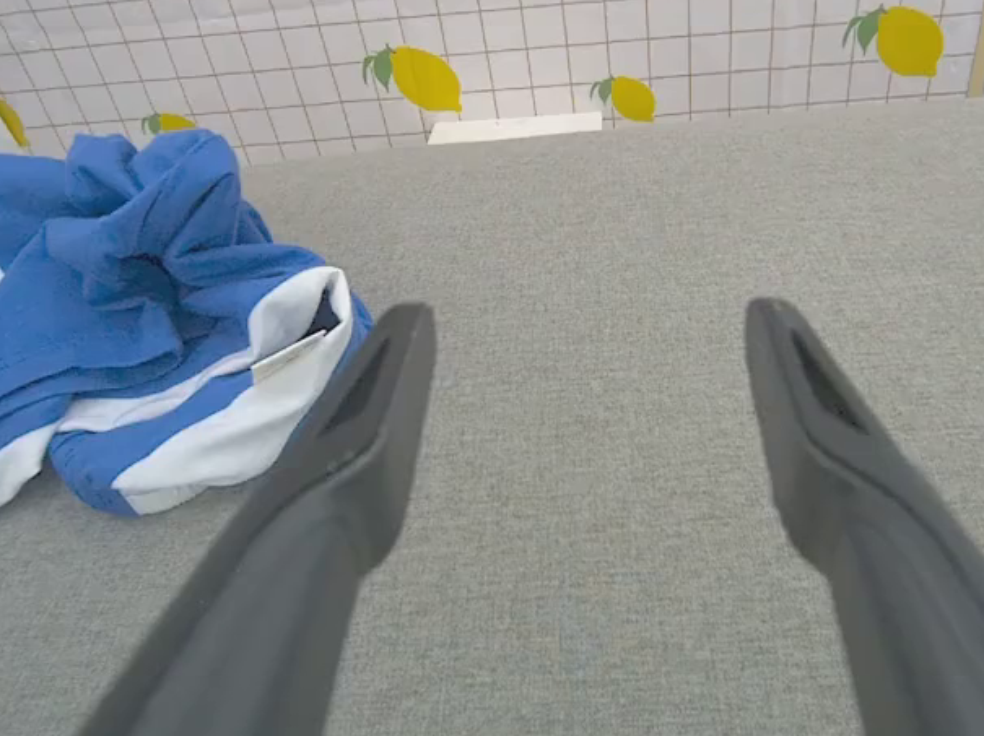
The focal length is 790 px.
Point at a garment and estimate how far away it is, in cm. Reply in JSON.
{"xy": [119, 314], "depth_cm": 30.4}
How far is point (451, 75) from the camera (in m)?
0.98
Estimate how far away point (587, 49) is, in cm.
95.6
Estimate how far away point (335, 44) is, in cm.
96.1
